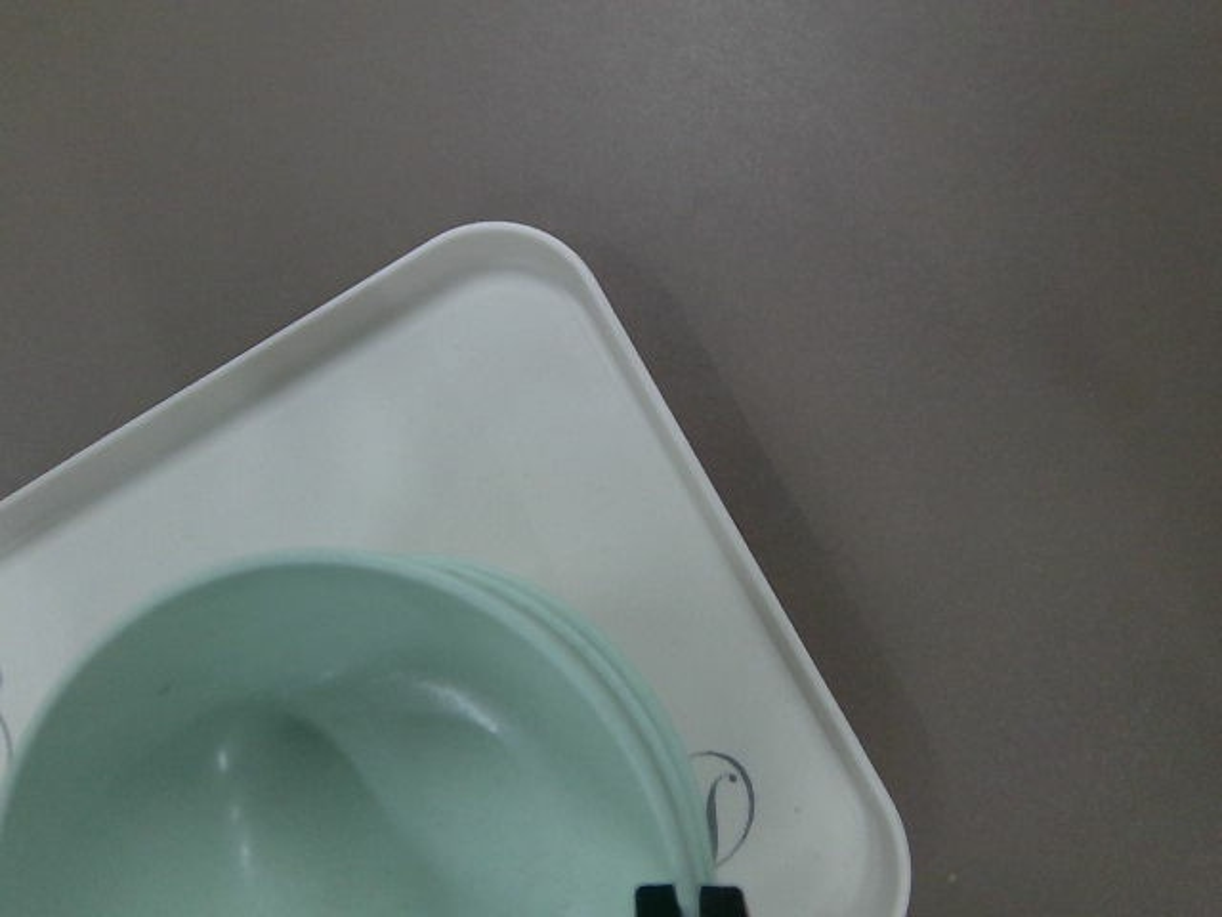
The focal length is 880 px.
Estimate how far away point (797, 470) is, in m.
0.240
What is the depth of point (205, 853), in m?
0.207
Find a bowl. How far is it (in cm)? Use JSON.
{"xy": [316, 734], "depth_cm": 22.1}
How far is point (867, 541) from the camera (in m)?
0.234
